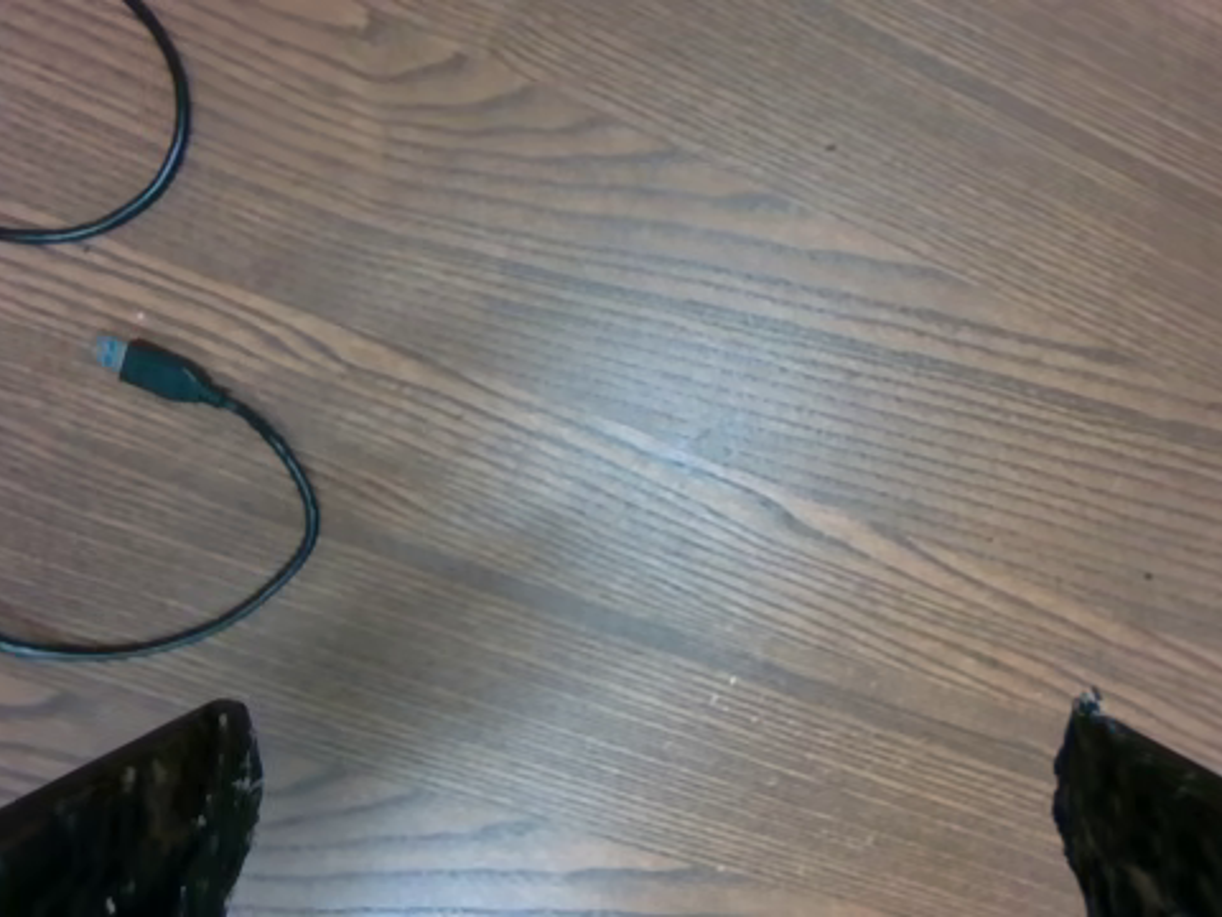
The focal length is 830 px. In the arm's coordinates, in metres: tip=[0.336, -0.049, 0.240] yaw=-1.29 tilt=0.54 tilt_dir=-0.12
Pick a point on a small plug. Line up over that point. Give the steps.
Small plug: pixel (148, 368)
Spot straight below the gripper: (525, 562)
Offset right in the image ~ -0.137 m
Offset up in the image ~ 0.072 m
Image right, in the arm's axes = (cos(yaw), sin(yaw)) = (cos(-1.29), sin(-1.29)) = (0.277, -0.961)
Image up, in the arm's axes = (-sin(yaw), cos(yaw)) = (0.961, 0.277)
Move = offset right * image right + offset up * image up = -0.137 * (0.277, -0.961) + 0.072 * (0.961, 0.277) = (0.031, 0.152) m
Target = tip + move = (0.336, -0.049) + (0.031, 0.152) = (0.367, 0.103) m
Distance to move = sqrt(0.031**2 + 0.152**2) = 0.155 m
Lined up before moving (within 0.02 m)? 0.155 >= 0.02, so no
